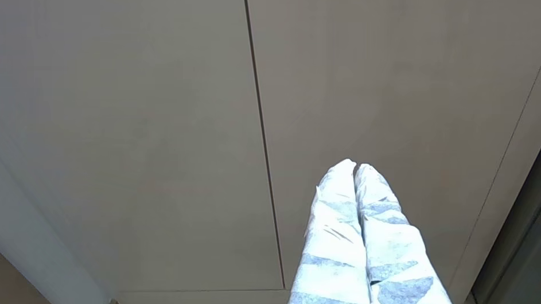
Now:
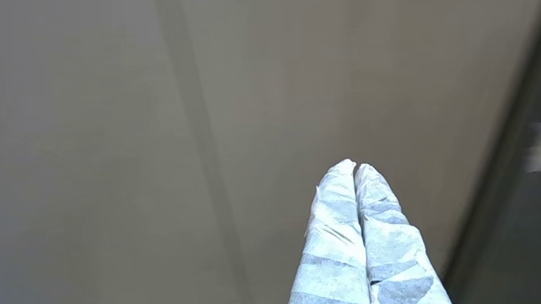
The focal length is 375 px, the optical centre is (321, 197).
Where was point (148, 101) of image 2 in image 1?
[216, 80]
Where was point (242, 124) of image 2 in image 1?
[300, 107]
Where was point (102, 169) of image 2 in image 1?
[167, 141]
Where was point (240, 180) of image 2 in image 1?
[291, 162]
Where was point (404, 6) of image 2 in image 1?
[470, 2]
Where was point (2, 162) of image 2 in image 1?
[82, 128]
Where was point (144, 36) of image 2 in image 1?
[220, 19]
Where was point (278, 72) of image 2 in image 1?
[339, 60]
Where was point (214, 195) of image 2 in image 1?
[265, 175]
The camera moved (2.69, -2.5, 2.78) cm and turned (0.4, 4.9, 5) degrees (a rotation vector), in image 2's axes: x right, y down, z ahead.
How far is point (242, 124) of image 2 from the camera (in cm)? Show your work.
Same point in image 1: (300, 107)
Lens distortion: small
Corrected for the turn = (300, 107) rotated by (-0.4, -4.9, -5) degrees = (260, 113)
Parallax in x = 260 - 242 = 18 px
Pixels from centre = 260 - 321 = -61 px
Depth = (focal length * move right - pixels from centre * move ahead) / parallax = (375 * 2.69 - (-61) * 2.78) / 18 = (1008.75 - (-169.58)) / 18 = 1178.33 / 18 = 65.5 cm
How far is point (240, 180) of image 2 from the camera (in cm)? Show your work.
Same point in image 1: (291, 162)
Lens distortion: small
Corrected for the turn = (291, 162) rotated by (-0.4, -4.9, -5) degrees = (256, 168)
Parallax in x = 256 - 240 = 16 px
Pixels from centre = 256 - 321 = -65 px
Depth = (focal length * move right - pixels from centre * move ahead) / parallax = (375 * 2.69 - (-65) * 2.78) / 16 = (1008.75 - (-180.7)) / 16 = 1189.45 / 16 = 74.3 cm
